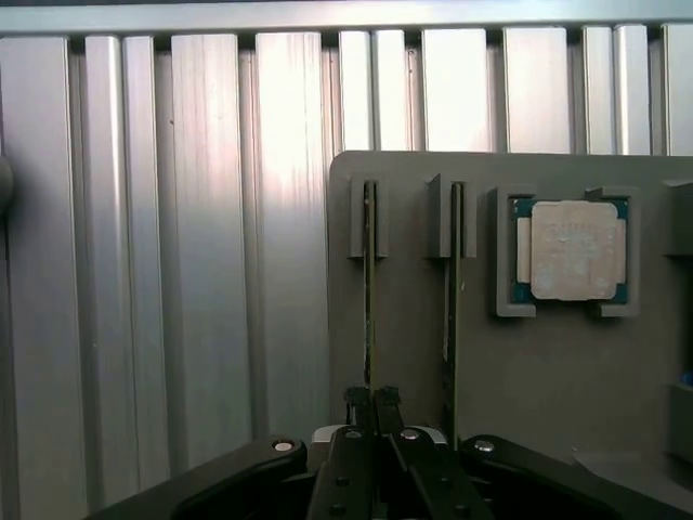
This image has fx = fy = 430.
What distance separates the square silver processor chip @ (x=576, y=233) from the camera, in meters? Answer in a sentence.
The distance between the lens and the square silver processor chip @ (x=576, y=233) is 0.183 m.
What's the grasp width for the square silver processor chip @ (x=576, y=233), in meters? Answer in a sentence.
The square silver processor chip @ (x=576, y=233) has a width of 0.039 m.
